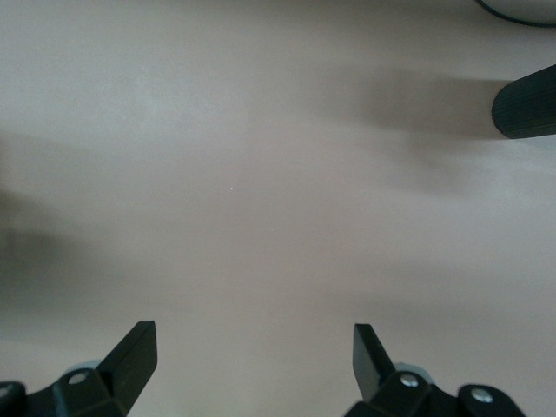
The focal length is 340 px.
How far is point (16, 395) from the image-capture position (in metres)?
0.098

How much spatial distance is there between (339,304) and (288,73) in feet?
1.351

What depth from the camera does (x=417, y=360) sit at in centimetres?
61.3

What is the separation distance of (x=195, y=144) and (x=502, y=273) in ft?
1.912

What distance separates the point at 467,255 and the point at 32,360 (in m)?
0.839

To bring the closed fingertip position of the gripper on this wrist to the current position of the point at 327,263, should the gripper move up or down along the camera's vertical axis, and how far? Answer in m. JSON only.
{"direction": "down", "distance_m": 0.036}

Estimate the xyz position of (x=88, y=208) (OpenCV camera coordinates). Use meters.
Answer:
(-0.347, -0.003, 0.603)

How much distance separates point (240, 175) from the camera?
23.00 inches

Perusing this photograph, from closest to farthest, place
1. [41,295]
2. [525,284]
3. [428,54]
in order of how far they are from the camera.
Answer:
[428,54] < [525,284] < [41,295]

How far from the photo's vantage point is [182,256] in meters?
0.607

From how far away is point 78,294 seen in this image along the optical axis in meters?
0.625

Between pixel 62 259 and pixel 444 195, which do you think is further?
pixel 62 259

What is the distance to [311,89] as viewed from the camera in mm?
561

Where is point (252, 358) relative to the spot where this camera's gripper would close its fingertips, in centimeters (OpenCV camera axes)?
(-4.1, 21.8, 46.2)

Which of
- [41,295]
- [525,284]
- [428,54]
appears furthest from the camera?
[41,295]

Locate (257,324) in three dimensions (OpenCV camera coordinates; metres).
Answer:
(-0.042, 0.211, 0.617)

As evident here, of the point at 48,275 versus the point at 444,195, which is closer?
the point at 444,195

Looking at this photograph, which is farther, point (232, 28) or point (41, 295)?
point (41, 295)

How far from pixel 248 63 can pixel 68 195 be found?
0.396 meters

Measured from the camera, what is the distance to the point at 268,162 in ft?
1.902

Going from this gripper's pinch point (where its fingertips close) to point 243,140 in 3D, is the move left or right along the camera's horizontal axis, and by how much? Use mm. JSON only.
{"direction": "left", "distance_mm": 52}

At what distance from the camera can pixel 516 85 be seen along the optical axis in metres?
0.492

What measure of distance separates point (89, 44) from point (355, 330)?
641mm

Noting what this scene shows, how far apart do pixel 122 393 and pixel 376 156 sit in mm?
526

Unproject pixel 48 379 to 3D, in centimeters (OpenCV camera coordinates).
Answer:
(-45.3, 33.1, 65.0)

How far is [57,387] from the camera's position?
107 mm

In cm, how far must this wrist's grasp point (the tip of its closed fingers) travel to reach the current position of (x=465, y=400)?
9.4
